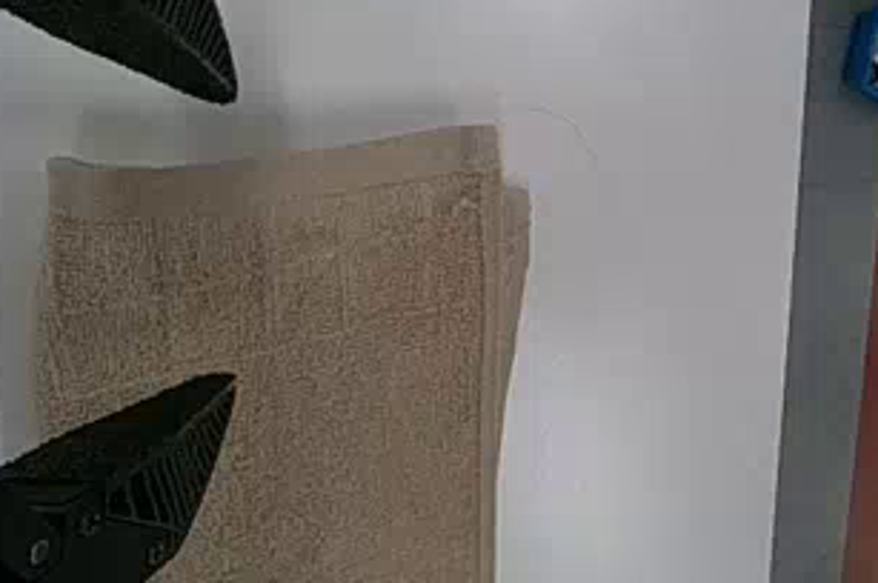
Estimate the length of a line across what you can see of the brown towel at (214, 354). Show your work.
Real size ≈ 17.0 cm
Endpoints: (41, 354), (510, 354)
Apparent size = 510 - 41 = 469 px
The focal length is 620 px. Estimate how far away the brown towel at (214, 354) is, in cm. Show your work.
Distance = focal length · real size / apparent size = 620 · 17.0 / 469 = 22.5 cm
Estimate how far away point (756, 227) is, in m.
0.337
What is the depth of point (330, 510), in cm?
24.1
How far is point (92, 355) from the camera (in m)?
0.194
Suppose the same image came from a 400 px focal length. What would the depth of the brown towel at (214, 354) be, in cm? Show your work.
Distance = focal length · real size / apparent size = 400 · 17.0 / 469 = 14.5 cm
